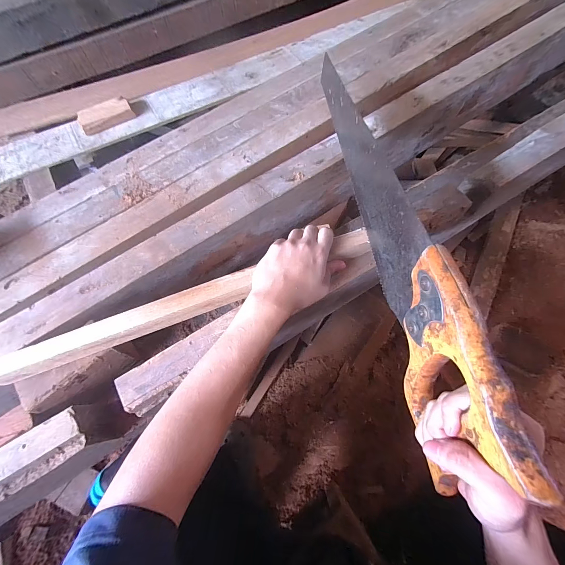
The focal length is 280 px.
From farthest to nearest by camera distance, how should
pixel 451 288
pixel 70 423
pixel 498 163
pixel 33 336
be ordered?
pixel 498 163 → pixel 33 336 → pixel 70 423 → pixel 451 288

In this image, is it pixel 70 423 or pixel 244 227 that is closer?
pixel 70 423

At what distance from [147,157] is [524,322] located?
3.209 feet

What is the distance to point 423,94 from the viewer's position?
51.3cm

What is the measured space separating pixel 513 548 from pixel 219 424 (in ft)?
0.791

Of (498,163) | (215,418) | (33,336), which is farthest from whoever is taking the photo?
(498,163)

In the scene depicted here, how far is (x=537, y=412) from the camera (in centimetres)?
67.3

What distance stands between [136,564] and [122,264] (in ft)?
1.076

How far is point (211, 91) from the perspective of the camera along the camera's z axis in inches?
29.40

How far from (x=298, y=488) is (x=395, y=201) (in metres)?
0.662

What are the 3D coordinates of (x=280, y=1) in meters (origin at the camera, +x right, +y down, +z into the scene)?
(-0.007, -0.894, 0.891)

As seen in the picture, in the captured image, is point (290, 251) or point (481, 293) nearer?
point (290, 251)

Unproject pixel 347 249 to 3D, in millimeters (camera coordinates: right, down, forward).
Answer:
(85, -43, 367)

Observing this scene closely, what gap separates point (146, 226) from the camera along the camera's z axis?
0.420 meters

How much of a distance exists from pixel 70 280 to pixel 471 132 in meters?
1.188

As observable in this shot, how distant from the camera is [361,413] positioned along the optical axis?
2.249 ft

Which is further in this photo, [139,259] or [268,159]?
[268,159]

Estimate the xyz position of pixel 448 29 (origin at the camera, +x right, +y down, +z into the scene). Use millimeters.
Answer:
(346, -528, 583)

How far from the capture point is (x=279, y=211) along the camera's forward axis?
1.567 ft

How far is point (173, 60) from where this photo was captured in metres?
0.872

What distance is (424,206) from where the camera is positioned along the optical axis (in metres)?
0.424

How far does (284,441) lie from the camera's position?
663 millimetres

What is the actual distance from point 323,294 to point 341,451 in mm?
520
